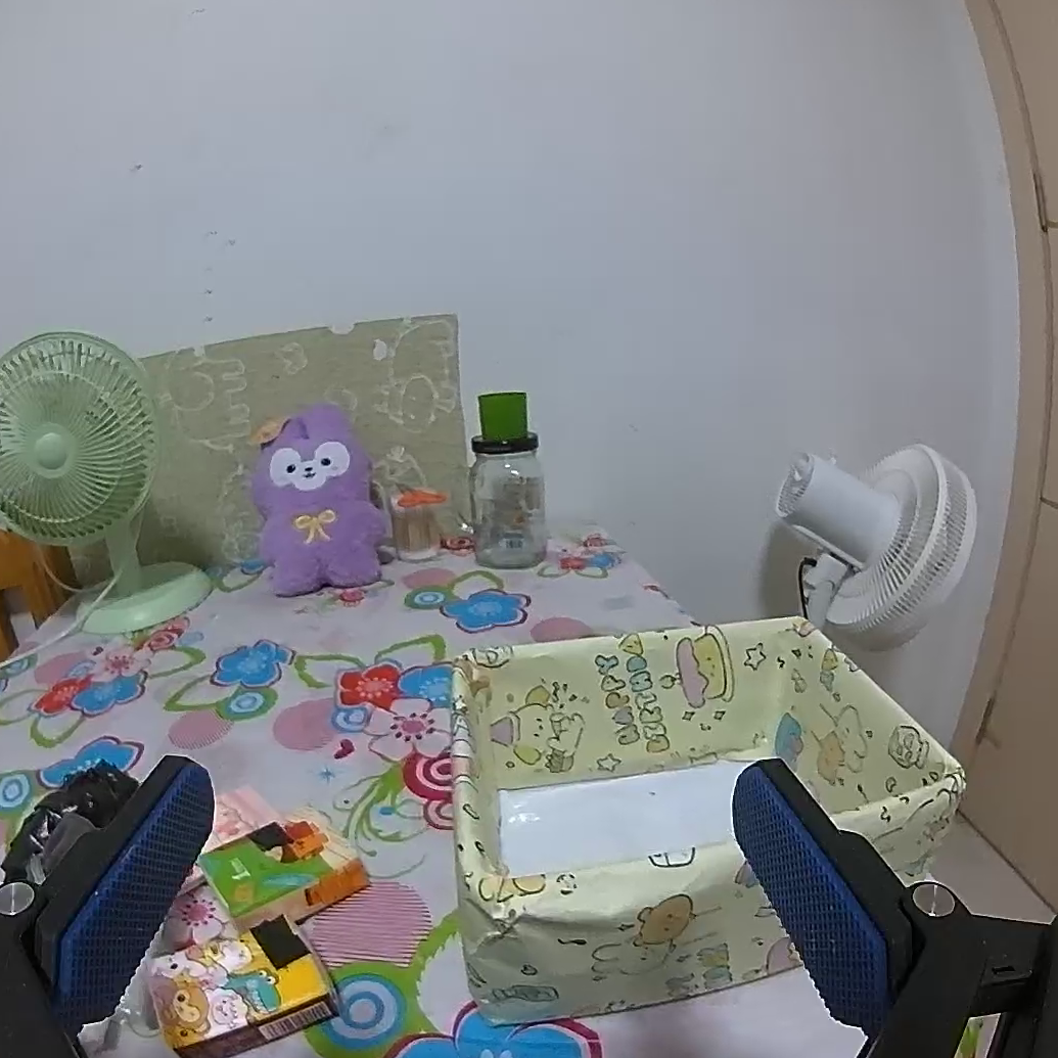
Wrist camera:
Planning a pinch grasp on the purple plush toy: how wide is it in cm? 12.9 centimeters
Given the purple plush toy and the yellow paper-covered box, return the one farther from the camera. The purple plush toy
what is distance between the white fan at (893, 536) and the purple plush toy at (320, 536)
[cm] 70.2 centimeters
